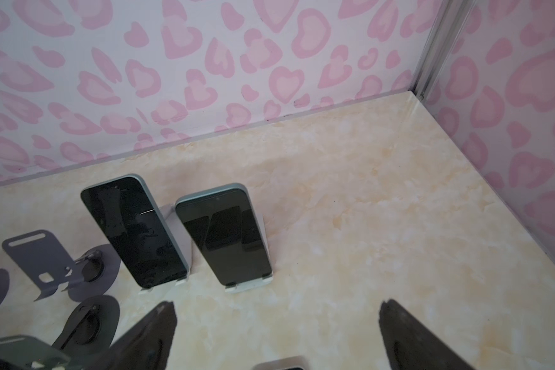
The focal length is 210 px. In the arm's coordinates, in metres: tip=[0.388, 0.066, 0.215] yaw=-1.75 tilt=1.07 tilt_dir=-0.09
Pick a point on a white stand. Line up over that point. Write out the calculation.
White stand: at (263, 281)
Spot straight below the gripper: (300, 337)
Gap right in the image: about -0.045 m
Gap up in the image: about 0.058 m
Image right, in the arm's axes = (cos(yaw), sin(yaw)) = (cos(-1.75), sin(-1.75)) = (-0.178, -0.984)
Image up, in the arm's axes = (-sin(yaw), cos(yaw)) = (0.984, -0.178)
Move = gap right * image right + gap up * image up = -0.045 * (-0.178, -0.984) + 0.058 * (0.984, -0.178) = (0.065, 0.034) m
Goal = tip + move = (0.388, 0.066) + (0.065, 0.034) = (0.453, 0.100) m
Length of the move = sqrt(0.065^2 + 0.034^2) = 0.073 m
Already lined up (within 0.02 m)? 0.073 >= 0.02, so no
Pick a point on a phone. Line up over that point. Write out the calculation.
Phone: at (119, 203)
Spot straight below the gripper: (300, 337)
Gap right in the image: about -0.195 m
Gap up in the image: about 0.116 m
Image right, in the arm's axes = (cos(yaw), sin(yaw)) = (cos(-1.75), sin(-1.75)) = (-0.178, -0.984)
Image up, in the arm's axes = (-sin(yaw), cos(yaw)) = (0.984, -0.178)
Move = gap right * image right + gap up * image up = -0.195 * (-0.178, -0.984) + 0.116 * (0.984, -0.178) = (0.149, 0.171) m
Goal = tip + move = (0.388, 0.066) + (0.149, 0.171) = (0.537, 0.237) m
Length of the move = sqrt(0.149^2 + 0.171^2) = 0.227 m
Already lined up (within 0.02 m)? 0.227 >= 0.02, so no
